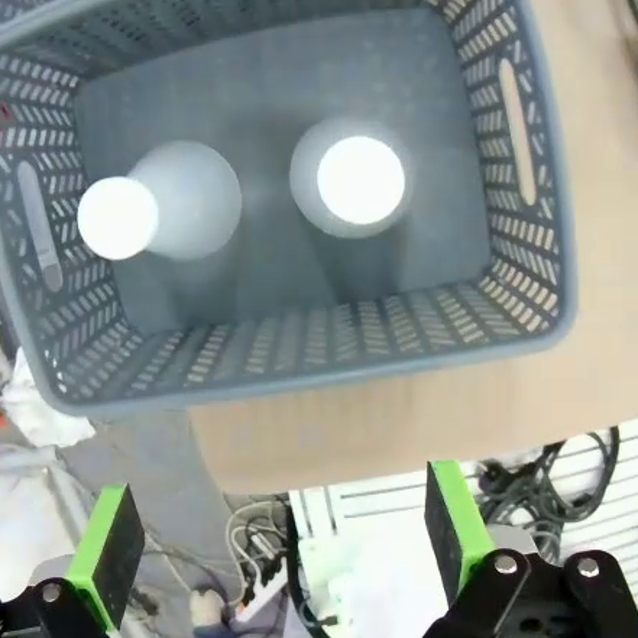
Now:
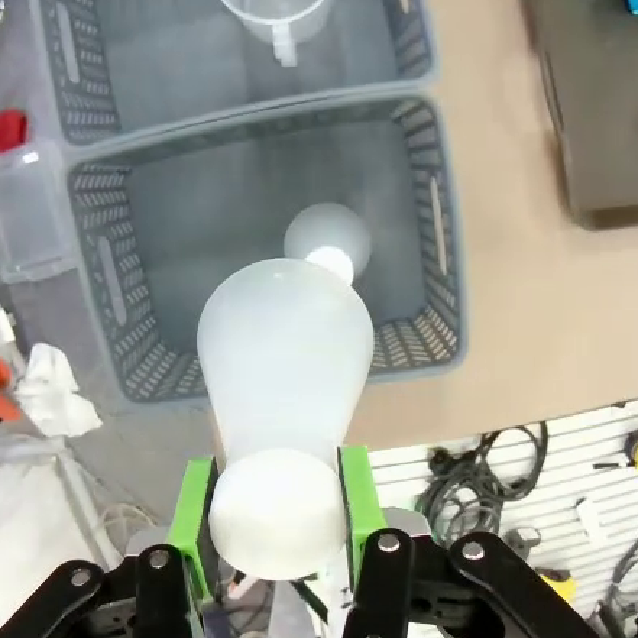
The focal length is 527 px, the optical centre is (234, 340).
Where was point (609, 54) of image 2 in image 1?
out of view
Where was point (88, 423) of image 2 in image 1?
[80, 432]
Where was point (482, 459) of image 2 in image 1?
[544, 473]
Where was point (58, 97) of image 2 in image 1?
out of view
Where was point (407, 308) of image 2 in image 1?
[466, 268]
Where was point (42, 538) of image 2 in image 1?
[32, 556]
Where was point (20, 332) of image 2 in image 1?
[5, 332]
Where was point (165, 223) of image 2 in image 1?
[124, 156]
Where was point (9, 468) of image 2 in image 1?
out of view
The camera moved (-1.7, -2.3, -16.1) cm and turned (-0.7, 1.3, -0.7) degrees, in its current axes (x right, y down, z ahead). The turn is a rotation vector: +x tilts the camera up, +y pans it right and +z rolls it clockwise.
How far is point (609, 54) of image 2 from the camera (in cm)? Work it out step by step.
In image 1: out of view, so can't triangulate
Depth ≈ 38.6 cm
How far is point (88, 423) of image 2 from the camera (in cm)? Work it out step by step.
In image 1: (80, 432)
Lens distortion: small
With the camera's turn undone = (80, 432) rotated by (0.7, -1.3, 0.7) degrees = (66, 424)
Parallax in x = 66 − 88 = -22 px
Pixels from centre = 66 − 234 = -168 px
Depth = (focal length × move right − pixels from centre × move ahead) / parallax = (527 × (-1.7) − (-168) × (-16.1)) / (-22) = (-895.9 − 2704.8) / (-22) = -3600.7 / (-22) = 163.7 cm
